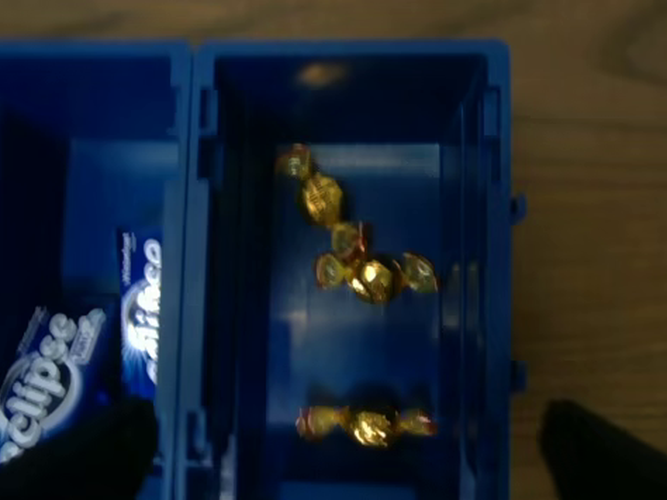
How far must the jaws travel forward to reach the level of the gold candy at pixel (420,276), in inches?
Approx. 4.4 in.
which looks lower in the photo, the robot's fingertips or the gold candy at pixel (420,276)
In the photo, the robot's fingertips appear lower than the gold candy at pixel (420,276).
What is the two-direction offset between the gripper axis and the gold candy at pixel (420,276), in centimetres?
It's 2.8 cm to the right and 3.5 cm down.
